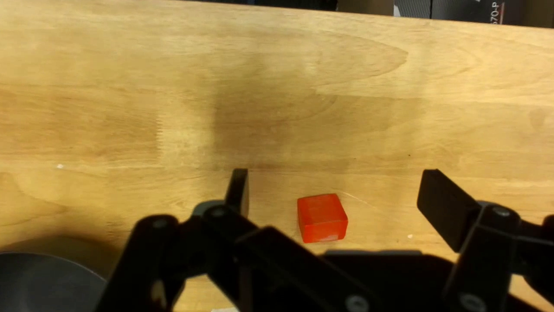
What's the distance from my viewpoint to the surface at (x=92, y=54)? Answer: The camera is 27.1 cm from the surface at (x=92, y=54).
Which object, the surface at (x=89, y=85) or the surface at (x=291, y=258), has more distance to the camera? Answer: The surface at (x=89, y=85) sits farther back.
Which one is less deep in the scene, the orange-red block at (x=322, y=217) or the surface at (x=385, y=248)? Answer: The orange-red block at (x=322, y=217) is the nearer one.
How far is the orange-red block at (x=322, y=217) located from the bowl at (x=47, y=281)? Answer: About 26.7 cm, straight-line.
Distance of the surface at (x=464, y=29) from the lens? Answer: 29.6 cm from the camera.
